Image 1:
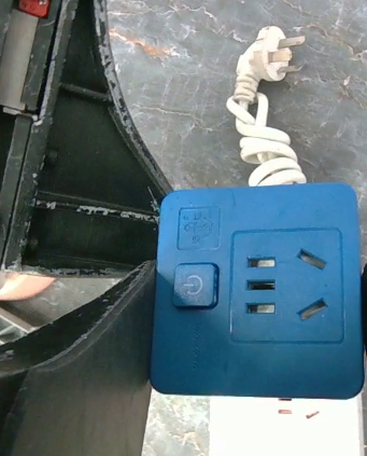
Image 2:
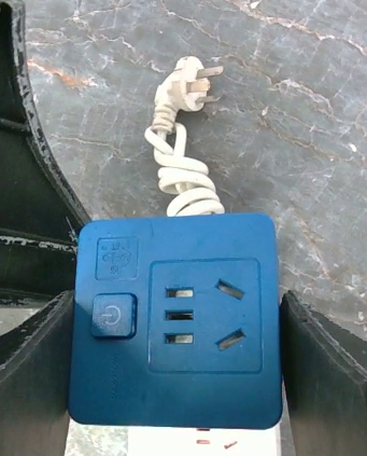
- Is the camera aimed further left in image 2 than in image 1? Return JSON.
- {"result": "no"}
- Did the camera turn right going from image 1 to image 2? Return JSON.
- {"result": "yes"}
